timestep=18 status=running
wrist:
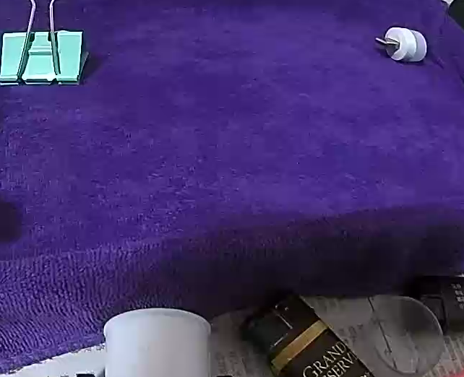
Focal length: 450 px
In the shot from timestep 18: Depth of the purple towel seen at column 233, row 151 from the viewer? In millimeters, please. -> 186mm
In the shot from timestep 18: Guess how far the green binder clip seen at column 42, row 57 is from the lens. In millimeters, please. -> 197mm
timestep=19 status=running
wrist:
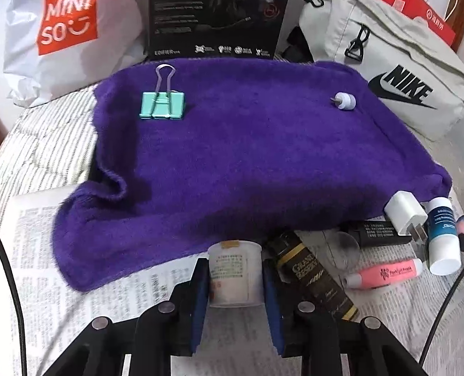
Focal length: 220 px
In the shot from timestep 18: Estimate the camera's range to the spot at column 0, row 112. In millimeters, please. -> 183mm
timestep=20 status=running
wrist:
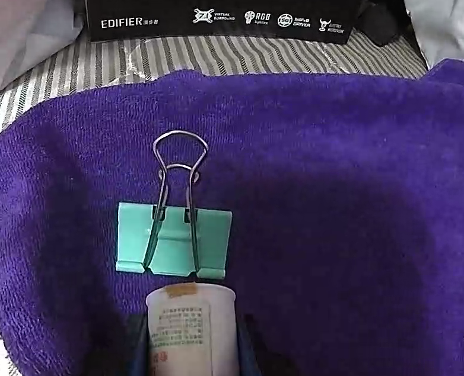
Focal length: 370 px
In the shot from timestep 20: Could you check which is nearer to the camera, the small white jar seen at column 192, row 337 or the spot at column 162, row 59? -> The small white jar seen at column 192, row 337
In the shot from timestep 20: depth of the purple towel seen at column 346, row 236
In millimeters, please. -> 160mm
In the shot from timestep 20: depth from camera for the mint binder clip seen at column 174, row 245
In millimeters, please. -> 129mm
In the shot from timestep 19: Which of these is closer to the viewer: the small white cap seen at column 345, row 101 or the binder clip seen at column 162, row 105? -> The binder clip
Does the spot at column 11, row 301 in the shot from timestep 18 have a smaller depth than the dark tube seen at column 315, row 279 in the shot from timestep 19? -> Yes
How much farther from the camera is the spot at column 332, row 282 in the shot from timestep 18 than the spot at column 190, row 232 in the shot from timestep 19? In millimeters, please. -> 27mm
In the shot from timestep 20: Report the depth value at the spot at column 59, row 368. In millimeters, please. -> 82mm
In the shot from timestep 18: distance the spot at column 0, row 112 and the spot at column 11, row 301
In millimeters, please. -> 121mm
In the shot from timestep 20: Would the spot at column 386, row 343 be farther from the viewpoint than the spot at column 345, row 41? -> No
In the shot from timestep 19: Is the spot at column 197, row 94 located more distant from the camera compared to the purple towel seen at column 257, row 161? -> Yes
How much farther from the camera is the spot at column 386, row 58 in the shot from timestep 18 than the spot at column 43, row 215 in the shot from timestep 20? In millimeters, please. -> 172mm
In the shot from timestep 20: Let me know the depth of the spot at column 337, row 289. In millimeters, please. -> 143mm
